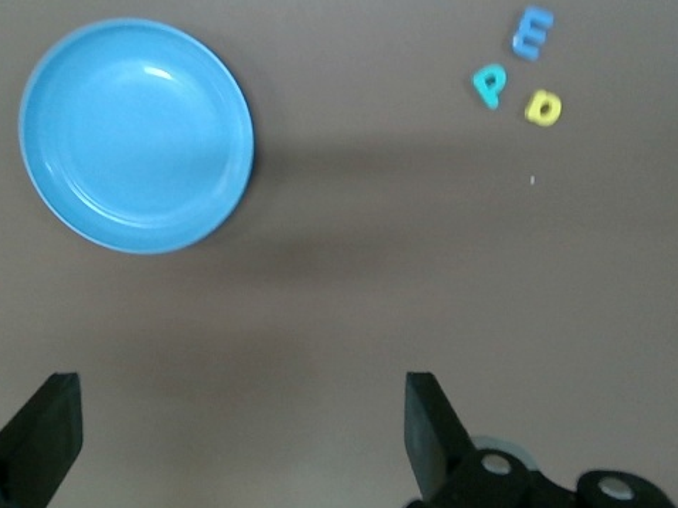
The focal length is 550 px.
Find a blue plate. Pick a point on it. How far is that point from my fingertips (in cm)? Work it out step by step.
Where the fingertips would meet: at (245, 384), depth ~ 16.4 cm
Blue plate: at (138, 128), depth ~ 47.5 cm
Forward = object depth - fingertip depth = 47.5 - 16.4 = 31.1 cm
Right of the fingertips ~ -11.2 cm
Down from the fingertips ~ -10.4 cm
Distance = sqrt(forward**2 + right**2 + down**2) = sqrt(31.1**2 + (-11.2)**2 + (-10.4)**2) = 34.7 cm
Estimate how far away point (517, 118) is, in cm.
46.8
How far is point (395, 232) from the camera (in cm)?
49.6
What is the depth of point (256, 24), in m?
0.458
